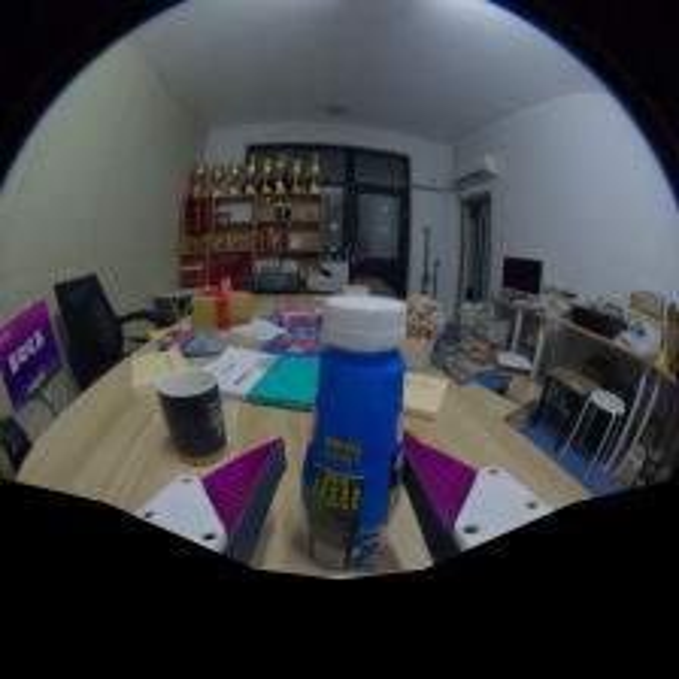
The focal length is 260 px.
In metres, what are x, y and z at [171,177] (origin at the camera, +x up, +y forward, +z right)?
(1.803, 2.061, -1.906)

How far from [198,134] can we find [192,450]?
3.945m

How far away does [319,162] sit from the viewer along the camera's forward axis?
289.3 cm

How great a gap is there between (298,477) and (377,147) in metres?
4.086

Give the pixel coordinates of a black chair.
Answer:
(89, 322)

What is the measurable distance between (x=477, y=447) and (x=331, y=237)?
3.416 meters

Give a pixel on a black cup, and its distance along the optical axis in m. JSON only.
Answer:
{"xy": [192, 410], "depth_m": 0.243}

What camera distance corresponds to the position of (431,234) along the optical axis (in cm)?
360.9

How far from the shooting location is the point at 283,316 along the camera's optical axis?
2.811 feet

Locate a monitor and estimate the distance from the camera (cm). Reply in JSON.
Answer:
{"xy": [522, 280], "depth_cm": 219.4}

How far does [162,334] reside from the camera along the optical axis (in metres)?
0.718

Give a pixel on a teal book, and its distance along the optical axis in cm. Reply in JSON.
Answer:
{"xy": [283, 383], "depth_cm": 46.1}

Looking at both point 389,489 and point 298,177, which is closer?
point 389,489

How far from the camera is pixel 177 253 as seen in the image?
2714mm

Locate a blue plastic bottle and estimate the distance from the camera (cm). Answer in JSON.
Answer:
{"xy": [359, 425], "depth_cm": 11.5}

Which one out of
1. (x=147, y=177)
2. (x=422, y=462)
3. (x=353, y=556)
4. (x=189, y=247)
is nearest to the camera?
(x=422, y=462)

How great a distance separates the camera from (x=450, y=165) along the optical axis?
3.330 m

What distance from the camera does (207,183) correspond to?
2.655 m

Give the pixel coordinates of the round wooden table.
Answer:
(122, 456)

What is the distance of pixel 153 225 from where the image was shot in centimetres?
198.5

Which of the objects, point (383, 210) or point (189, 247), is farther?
point (383, 210)

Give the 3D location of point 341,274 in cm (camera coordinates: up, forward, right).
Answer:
(83.8, 342.3, -0.3)

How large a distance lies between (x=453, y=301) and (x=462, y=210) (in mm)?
1500
